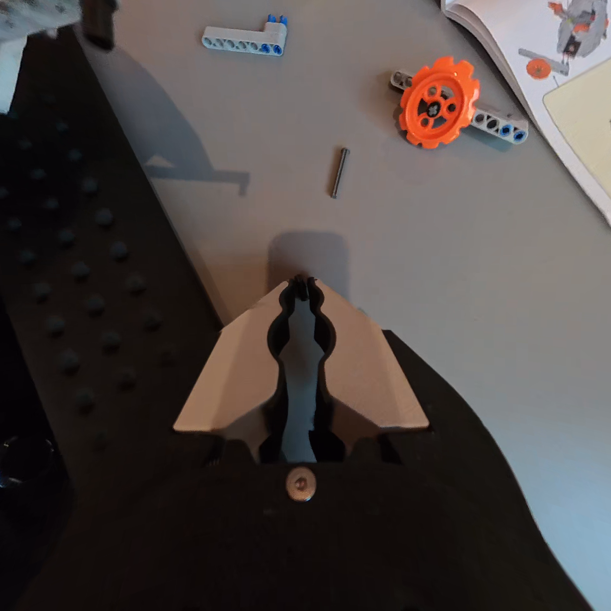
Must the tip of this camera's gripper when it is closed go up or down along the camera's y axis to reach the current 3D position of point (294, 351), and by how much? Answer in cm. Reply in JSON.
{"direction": "down", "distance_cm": 4.0}

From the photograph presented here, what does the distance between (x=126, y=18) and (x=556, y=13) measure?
28.3cm

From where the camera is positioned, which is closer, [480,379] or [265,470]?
[265,470]

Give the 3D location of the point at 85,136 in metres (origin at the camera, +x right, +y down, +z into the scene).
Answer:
(-0.129, -0.100, 0.151)

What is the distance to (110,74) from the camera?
0.178 meters

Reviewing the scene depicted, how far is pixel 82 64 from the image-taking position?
0.166 meters

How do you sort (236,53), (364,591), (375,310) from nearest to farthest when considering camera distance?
1. (364,591)
2. (375,310)
3. (236,53)

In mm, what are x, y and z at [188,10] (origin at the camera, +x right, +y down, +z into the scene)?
(-83, -209, 182)

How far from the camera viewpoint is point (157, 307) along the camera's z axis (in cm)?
13.6

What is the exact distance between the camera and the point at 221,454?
0.061 m

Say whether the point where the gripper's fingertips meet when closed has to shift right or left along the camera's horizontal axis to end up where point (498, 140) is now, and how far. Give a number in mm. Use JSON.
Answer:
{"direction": "right", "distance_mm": 122}

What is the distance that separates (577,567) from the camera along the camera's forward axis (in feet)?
0.433

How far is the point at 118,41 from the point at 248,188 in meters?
0.148

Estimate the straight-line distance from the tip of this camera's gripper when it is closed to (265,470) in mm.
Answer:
112

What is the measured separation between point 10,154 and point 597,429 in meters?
0.366

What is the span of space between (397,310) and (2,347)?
23.5 cm

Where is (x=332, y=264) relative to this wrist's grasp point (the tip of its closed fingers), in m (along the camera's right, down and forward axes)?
(0.018, -0.012, 0.004)

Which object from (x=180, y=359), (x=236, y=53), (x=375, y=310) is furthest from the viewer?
(x=236, y=53)

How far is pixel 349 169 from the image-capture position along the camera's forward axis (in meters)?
0.163

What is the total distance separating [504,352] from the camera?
0.146m

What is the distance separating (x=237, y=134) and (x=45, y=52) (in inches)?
4.94

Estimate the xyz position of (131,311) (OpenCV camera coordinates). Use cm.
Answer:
(-9.2, 0.3, 13.6)

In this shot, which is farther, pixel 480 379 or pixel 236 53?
pixel 236 53

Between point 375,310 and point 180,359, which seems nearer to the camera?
point 180,359

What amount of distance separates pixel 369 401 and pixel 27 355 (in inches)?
7.04

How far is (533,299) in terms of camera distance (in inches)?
5.85

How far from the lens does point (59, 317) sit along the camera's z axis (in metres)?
0.138
